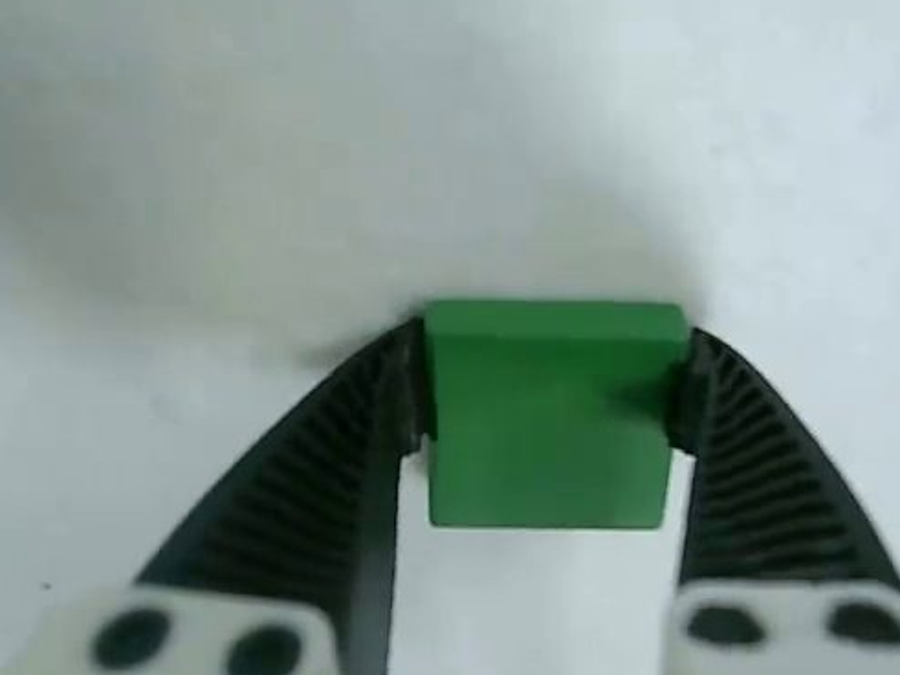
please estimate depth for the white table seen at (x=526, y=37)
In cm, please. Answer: 11.2 cm
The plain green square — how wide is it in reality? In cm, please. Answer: 3.7 cm
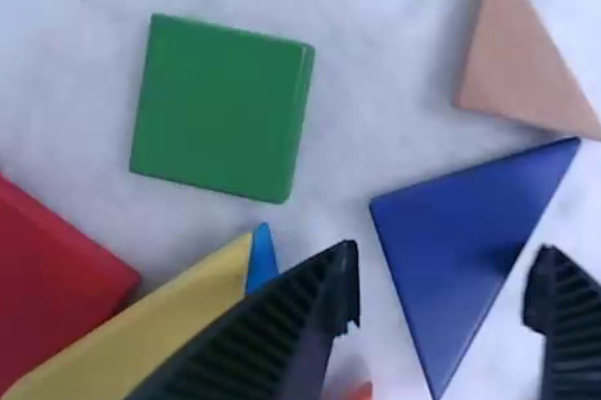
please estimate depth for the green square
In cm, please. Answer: 12.3 cm
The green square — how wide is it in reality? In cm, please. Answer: 3.5 cm
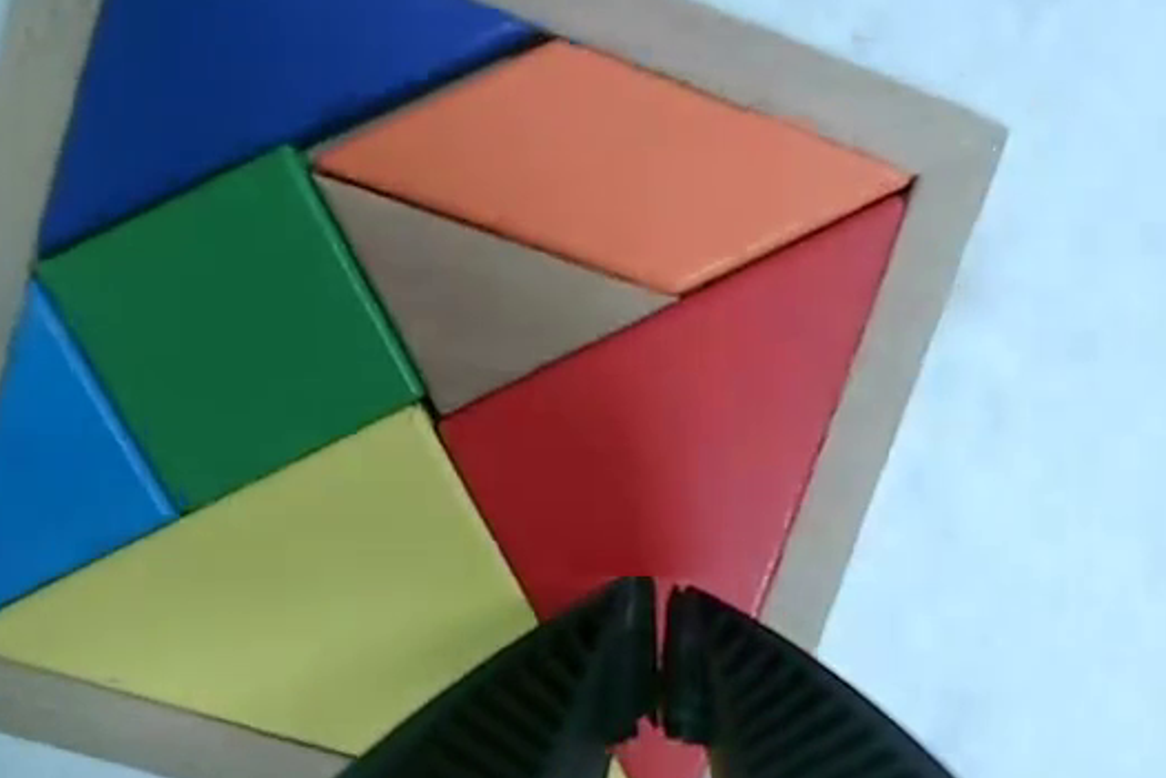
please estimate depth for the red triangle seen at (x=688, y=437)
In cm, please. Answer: 13.6 cm
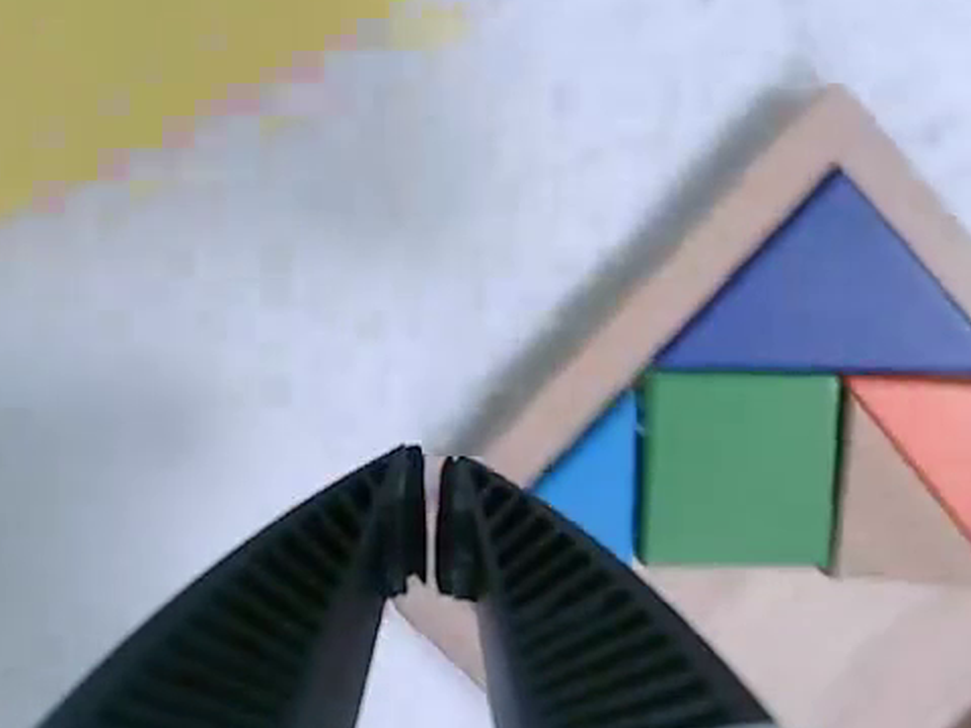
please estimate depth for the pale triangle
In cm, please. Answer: 16.9 cm
